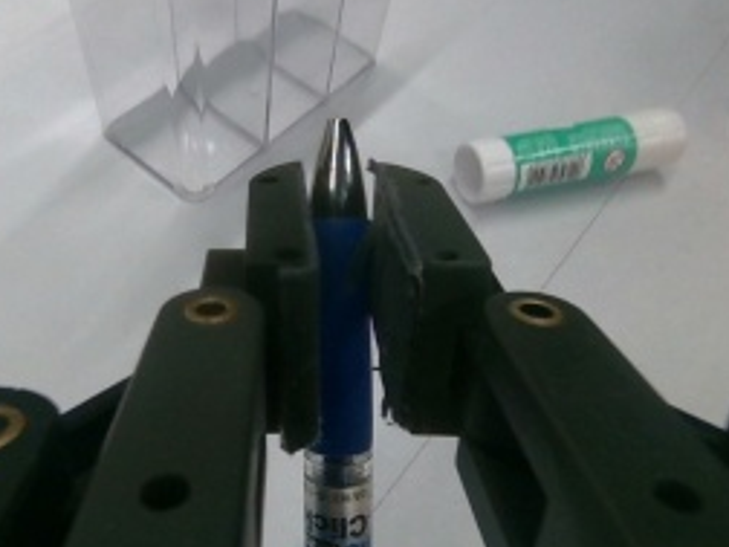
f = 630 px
viewer distance to the spot at pixel column 507, row 507: 7.5 cm
viewer distance to the blue pen seen at column 339, row 290: 9.4 cm
viewer distance to the spot at pixel column 227, row 96: 21.9 cm
viewer distance to the spot at pixel column 180, row 177: 24.0 cm
